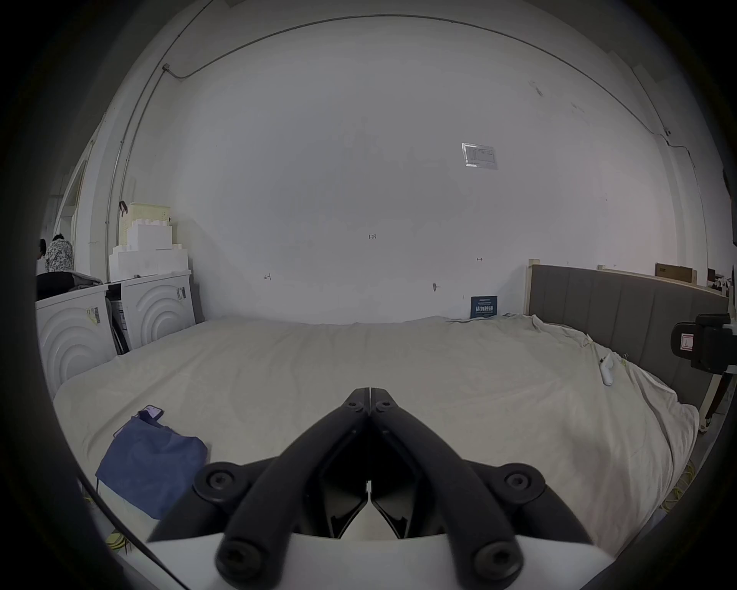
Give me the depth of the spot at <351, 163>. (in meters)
Around 1.085 meters.
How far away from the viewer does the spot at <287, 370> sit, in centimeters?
Looks like 61.3 centimeters.
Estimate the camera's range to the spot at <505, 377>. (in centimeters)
The camera is 50.9 centimeters from the spot at <505, 377>.
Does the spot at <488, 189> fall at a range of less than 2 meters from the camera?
Yes.
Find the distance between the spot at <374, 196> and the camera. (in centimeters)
Approximately 111.2 centimeters.
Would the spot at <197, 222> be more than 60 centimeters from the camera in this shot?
Yes.
